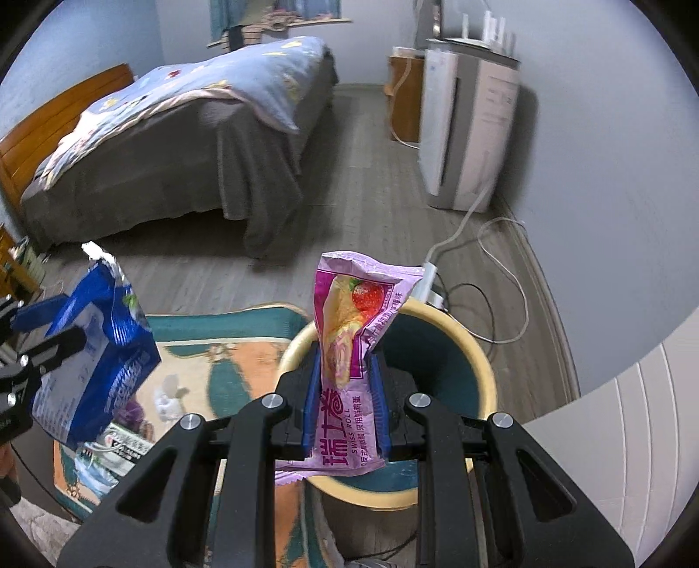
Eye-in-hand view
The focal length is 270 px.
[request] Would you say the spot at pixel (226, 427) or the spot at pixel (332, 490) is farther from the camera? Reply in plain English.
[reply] Looks like the spot at pixel (332, 490).
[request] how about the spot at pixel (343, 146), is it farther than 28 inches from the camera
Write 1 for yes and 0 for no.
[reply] 1
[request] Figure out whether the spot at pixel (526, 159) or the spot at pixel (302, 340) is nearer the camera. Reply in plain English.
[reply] The spot at pixel (302, 340), it seems.
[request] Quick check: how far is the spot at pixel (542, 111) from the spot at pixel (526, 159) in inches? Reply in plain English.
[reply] Straight line: 7.2 inches.
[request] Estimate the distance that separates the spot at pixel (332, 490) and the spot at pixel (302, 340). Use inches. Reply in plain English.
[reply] I get 7.0 inches.
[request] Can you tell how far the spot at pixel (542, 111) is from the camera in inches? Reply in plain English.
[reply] Approximately 19.1 inches.
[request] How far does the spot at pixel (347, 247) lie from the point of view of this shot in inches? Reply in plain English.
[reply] I'd estimate 31.5 inches.
